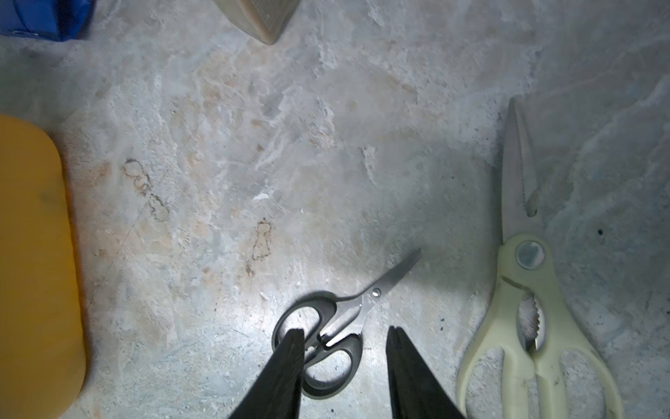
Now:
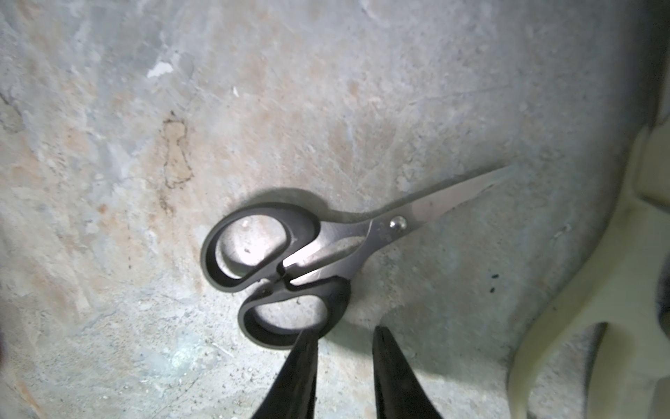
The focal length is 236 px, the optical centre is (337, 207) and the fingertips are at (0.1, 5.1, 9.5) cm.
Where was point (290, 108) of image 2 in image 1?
[330, 221]
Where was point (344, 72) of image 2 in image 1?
[360, 207]
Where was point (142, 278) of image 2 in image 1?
[222, 317]
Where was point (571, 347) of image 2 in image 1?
[489, 366]
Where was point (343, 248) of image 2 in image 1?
[351, 315]
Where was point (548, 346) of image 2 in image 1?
[470, 362]
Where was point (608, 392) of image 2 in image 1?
[508, 393]
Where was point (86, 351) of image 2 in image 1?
[163, 375]
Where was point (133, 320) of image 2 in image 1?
[207, 349]
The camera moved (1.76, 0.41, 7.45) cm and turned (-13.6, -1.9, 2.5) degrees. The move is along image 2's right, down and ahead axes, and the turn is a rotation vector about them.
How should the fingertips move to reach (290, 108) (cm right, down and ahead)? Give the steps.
Match in image 1: (330, 221)
Lens distortion: small, but non-square pixels can throw off triangulation
Depth by eye: about 8.5 cm
Right of the camera: about -1.7 cm
Down from the camera: about -3.3 cm
Offset = (right, down, depth) - fingertips = (-1.7, -3.3, 8.5) - (0.1, 5.1, 9.5) = (-1.8, -8.4, -1.0) cm
Would the fingertips close on that exact spot? no
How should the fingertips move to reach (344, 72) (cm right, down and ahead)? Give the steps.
Match in image 1: (360, 207)
Lens distortion: small, but non-square pixels can throw off triangulation
Depth by eye: about 8.0 cm
Right of the camera: about 0.2 cm
Down from the camera: about -4.3 cm
Offset = (right, down, depth) - fingertips = (0.2, -4.3, 8.0) - (0.1, 5.1, 9.5) = (0.1, -9.4, -1.5) cm
Would the fingertips close on that exact spot? no
